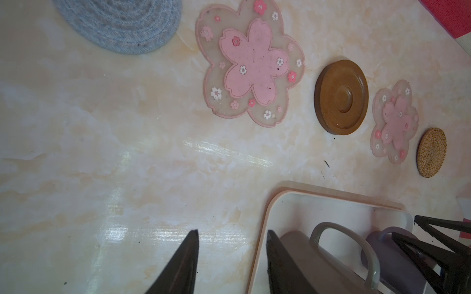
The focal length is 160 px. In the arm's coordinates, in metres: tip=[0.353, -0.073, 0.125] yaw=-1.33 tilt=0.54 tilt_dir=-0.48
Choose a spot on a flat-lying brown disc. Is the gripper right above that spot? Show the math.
Flat-lying brown disc: at (341, 93)
Spot straight below the gripper: (199, 182)
Offset right in the image ~ 0.226 m
Offset up in the image ~ 0.111 m
Image right, in the arm's axes = (cos(yaw), sin(yaw)) = (cos(-1.33), sin(-1.33)) = (0.238, -0.971)
Image up, in the arm's axes = (-sin(yaw), cos(yaw)) = (0.971, 0.238)
Move = offset right * image right + offset up * image up = 0.226 * (0.238, -0.971) + 0.111 * (0.971, 0.238) = (0.162, -0.193) m
Goal = tip + move = (0.353, -0.073) + (0.162, -0.193) = (0.515, -0.266) m
Length of the move = sqrt(0.162**2 + (-0.193)**2) = 0.252 m
Lined up (within 0.02 m)? 0.252 >= 0.02, so no
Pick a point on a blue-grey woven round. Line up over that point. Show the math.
Blue-grey woven round: at (130, 27)
Spot straight below the gripper: (199, 182)
Offset right in the image ~ -0.064 m
Offset up in the image ~ 0.152 m
Image right, in the arm's axes = (cos(yaw), sin(yaw)) = (cos(-1.33), sin(-1.33)) = (0.238, -0.971)
Image up, in the arm's axes = (-sin(yaw), cos(yaw)) = (0.971, 0.238)
Move = offset right * image right + offset up * image up = -0.064 * (0.238, -0.971) + 0.152 * (0.971, 0.238) = (0.132, 0.098) m
Goal = tip + move = (0.353, -0.073) + (0.132, 0.098) = (0.485, 0.025) m
Length of the move = sqrt(0.132**2 + 0.098**2) = 0.164 m
Lined up to begin with (within 0.02 m)? 0.164 >= 0.02, so no
